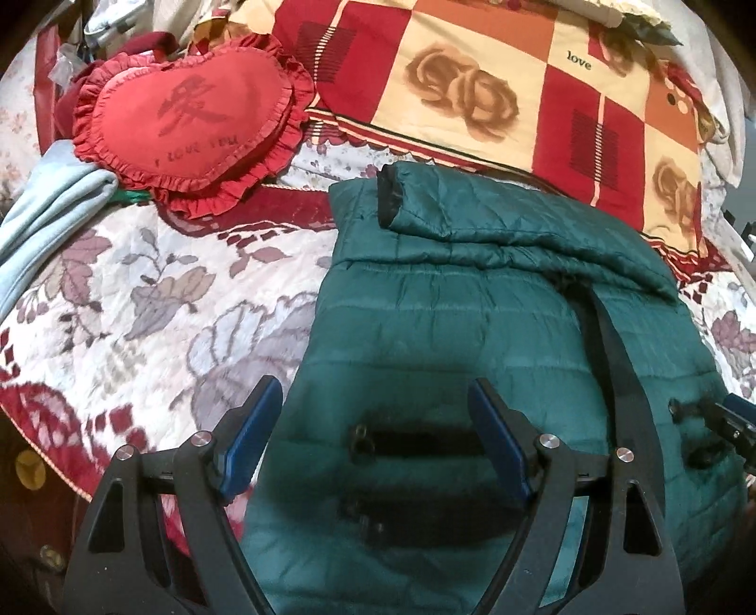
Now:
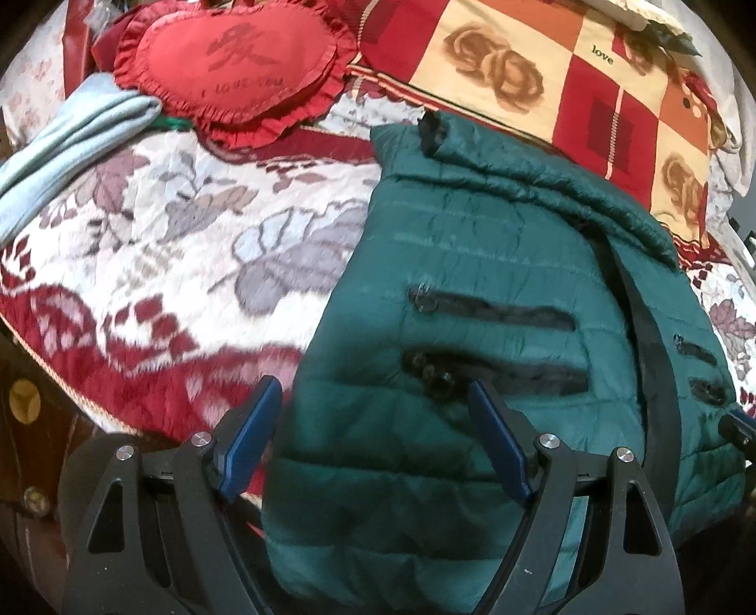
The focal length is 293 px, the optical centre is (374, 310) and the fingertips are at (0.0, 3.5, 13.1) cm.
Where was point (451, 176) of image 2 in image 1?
[409, 254]
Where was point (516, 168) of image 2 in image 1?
[485, 231]
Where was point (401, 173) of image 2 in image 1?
[352, 257]
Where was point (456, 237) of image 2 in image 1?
[409, 345]
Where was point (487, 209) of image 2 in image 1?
[451, 291]
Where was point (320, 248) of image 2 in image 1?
[265, 366]
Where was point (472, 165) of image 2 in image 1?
[434, 235]
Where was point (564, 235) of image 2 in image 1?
[544, 306]
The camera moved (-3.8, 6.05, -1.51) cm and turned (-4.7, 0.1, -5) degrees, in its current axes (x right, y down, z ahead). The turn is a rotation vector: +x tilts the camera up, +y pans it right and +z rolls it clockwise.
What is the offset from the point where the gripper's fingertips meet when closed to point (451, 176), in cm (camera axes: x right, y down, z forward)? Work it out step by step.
Match in image 1: (409, 254)
Lens distortion: too large to triangulate
Depth by eye ≈ 24.4 cm
Right of the camera ≈ 7.1 cm
Down from the camera ≈ -12.3 cm
Offset = (right, down, depth) - fingertips = (7.1, -12.3, 24.4) - (0.0, 3.5, 13.1) = (7.1, -15.8, 11.3) cm
Between the fingers? no
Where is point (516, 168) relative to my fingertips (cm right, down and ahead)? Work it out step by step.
Match in image 1: (485, 231)
Lens distortion: too large to triangulate
Depth by eye ≈ 23.7 cm
Right of the camera ≈ 13.8 cm
Down from the camera ≈ -13.9 cm
Offset = (right, down, depth) - fingertips = (13.8, -13.9, 23.7) - (0.0, 3.5, 13.1) = (13.8, -17.4, 10.6) cm
Between the fingers? no
